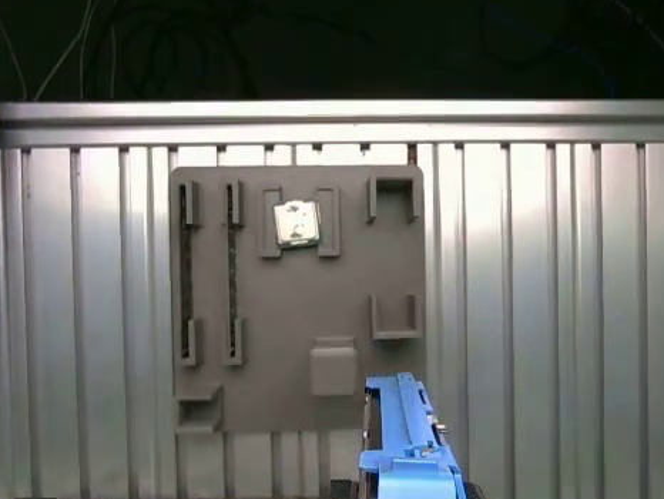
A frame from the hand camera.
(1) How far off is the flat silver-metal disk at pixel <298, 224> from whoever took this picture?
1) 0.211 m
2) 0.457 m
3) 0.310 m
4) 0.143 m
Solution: 2
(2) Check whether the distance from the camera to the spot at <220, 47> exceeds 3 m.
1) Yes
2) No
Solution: 2
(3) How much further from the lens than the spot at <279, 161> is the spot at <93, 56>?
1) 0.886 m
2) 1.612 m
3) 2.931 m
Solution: 1
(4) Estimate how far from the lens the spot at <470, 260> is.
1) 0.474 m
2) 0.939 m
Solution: 1
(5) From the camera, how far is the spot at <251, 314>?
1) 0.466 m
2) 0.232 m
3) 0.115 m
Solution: 1
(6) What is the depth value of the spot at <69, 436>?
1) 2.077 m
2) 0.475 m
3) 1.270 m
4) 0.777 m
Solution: 2
